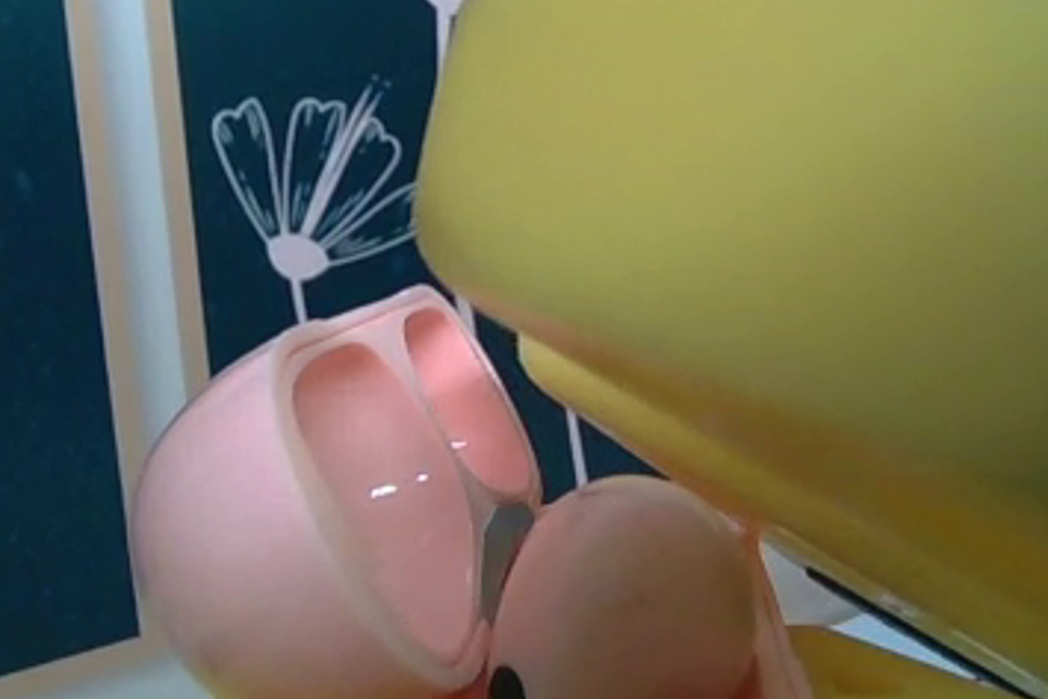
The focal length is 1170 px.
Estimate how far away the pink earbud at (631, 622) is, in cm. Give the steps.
Actual size ~ 1.6 cm
Opposite edges: (497, 622), (754, 622)
Size in the image = 754 - 497 = 257 px
Depth = focal length * actual size / size in the image = 1170 * 1.6 / 257 = 7.3 cm
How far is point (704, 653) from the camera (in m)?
0.069
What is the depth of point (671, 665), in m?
0.068
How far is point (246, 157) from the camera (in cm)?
53.2
